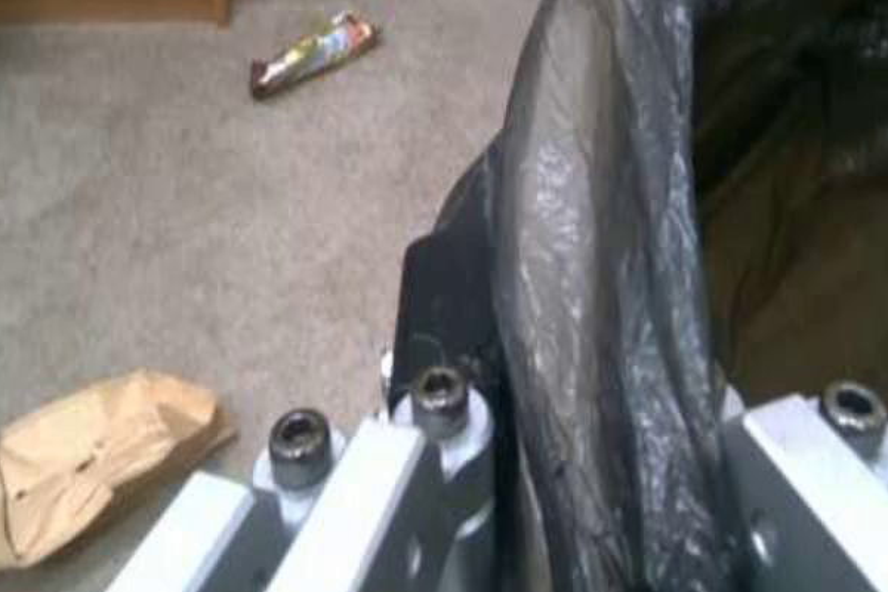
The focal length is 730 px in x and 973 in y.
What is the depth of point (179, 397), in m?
0.567
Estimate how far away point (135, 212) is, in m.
0.756
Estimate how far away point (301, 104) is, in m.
0.910
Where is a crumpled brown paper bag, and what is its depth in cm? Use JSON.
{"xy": [59, 471], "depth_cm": 50.9}
